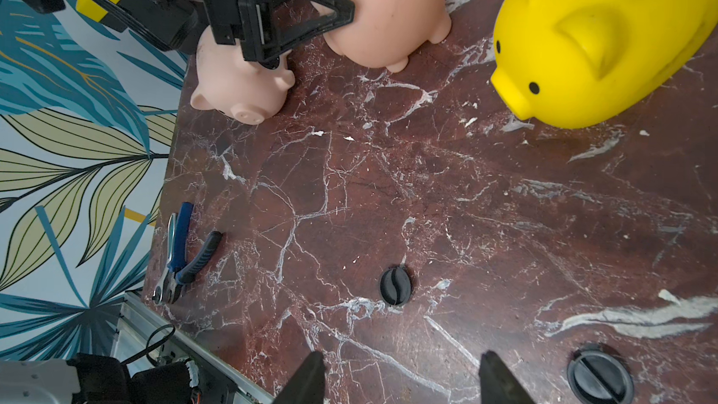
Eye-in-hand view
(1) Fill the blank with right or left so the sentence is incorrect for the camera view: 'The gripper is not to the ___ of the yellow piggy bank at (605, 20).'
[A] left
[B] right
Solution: [A] left
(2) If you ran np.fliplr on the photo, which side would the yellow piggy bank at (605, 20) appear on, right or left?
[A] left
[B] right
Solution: [A] left
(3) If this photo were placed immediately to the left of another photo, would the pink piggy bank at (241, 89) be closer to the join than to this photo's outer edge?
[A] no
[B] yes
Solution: [A] no
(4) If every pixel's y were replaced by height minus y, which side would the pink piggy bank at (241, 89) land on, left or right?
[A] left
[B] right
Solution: [A] left
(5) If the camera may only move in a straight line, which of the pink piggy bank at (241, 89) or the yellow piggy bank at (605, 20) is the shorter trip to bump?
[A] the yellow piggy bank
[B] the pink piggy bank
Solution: [A] the yellow piggy bank
